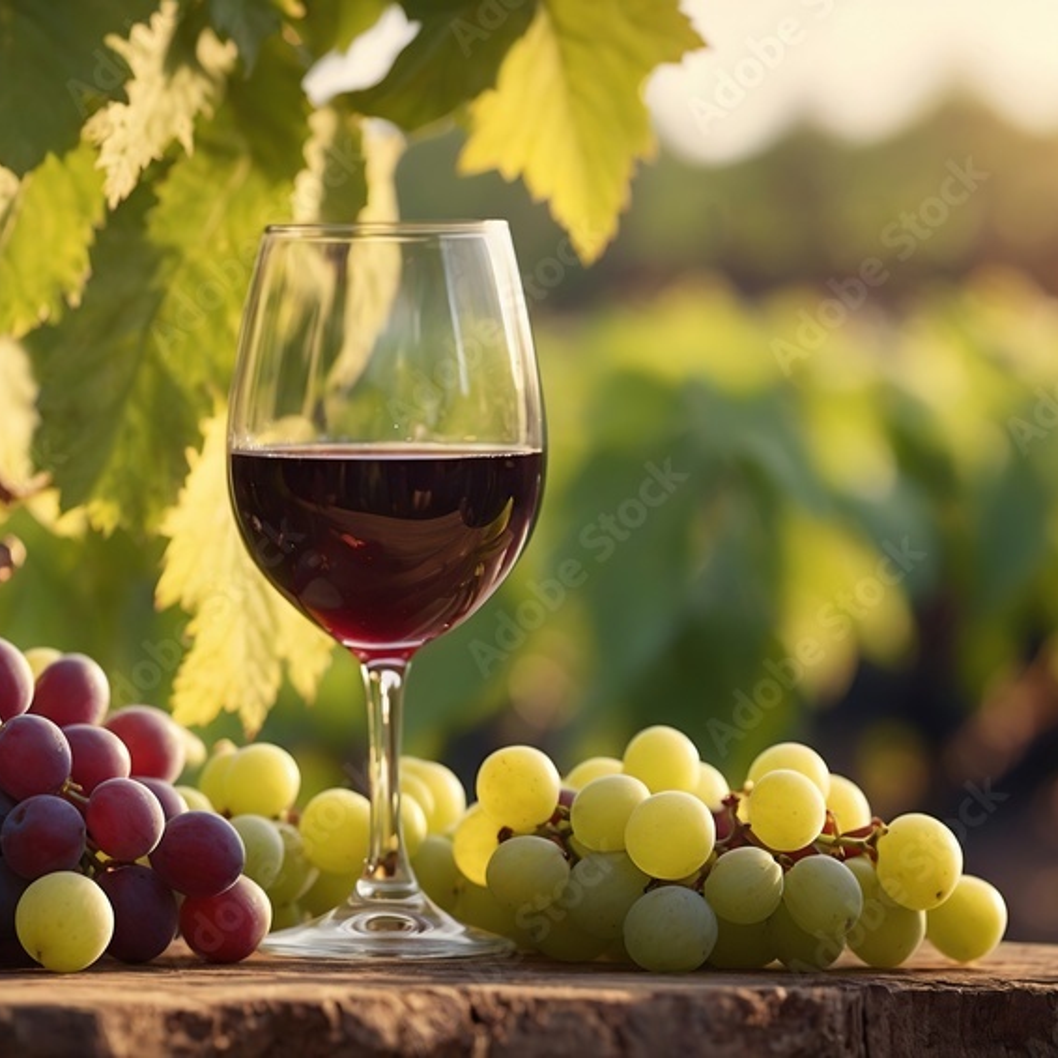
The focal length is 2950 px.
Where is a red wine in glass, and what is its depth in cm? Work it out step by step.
Location: (387, 535)
Endpoints: (242, 531), (526, 535)
Apparent span = sqrt((526 - 242)^2 + (535 - 531)^2) = 284 px
Physical span ≈ 8.0 cm
Depth = focal length * physical span / apparent span = 2950 * 8.0 / 284 = 83.1 cm
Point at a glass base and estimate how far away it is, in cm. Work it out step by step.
Location: (386, 933)
Endpoints: (271, 933), (514, 946)
Apparent span = sqrt((514 - 271)^2 + (946 - 933)^2) = 243 px
Physical span ≈ 6.8 cm
Depth = focal length * physical span / apparent span = 2950 * 6.8 / 243 = 82.6 cm
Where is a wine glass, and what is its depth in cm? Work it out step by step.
Location: (387, 490)
Endpoints: (382, 956), (387, 227)
Apparent span = sqrt((387 - 382)^2 + (956 - 227)^2) = 729 px
Physical span ≈ 20.9 cm
Depth = focal length * physical span / apparent span = 2950 * 20.9 / 729 = 84.6 cm
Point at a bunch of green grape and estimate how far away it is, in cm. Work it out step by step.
Location: (703, 862)
Endpoints: (361, 829), (1000, 896)
Apparent span = sqrt((1000 - 361)^2 + (896 - 829)^2) = 643 px
Physical span ≈ 17.9 cm
Depth = focal length * physical span / apparent span = 2950 * 17.9 / 643 = 82.1 cm
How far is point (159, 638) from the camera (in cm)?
113.3
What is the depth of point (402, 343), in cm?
84.6
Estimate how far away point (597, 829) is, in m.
0.83
